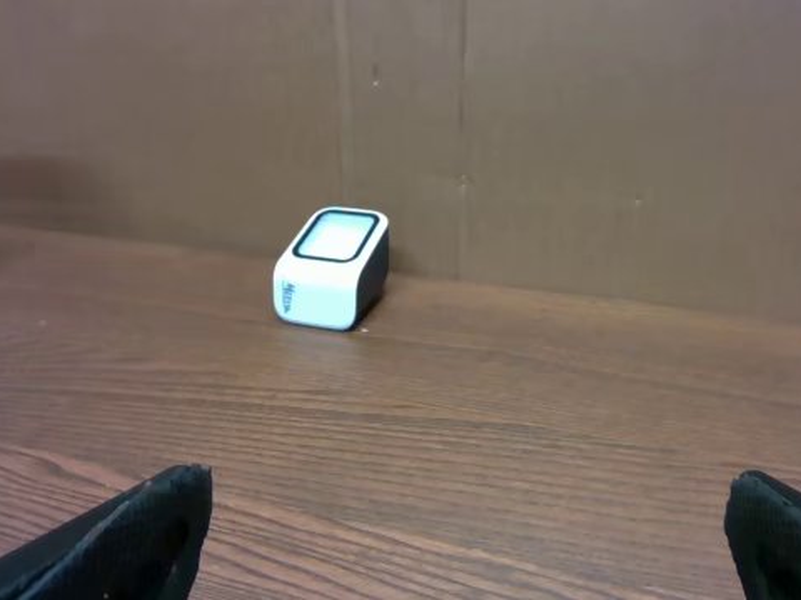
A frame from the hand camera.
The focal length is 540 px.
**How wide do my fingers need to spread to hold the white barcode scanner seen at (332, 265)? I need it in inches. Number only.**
4.3

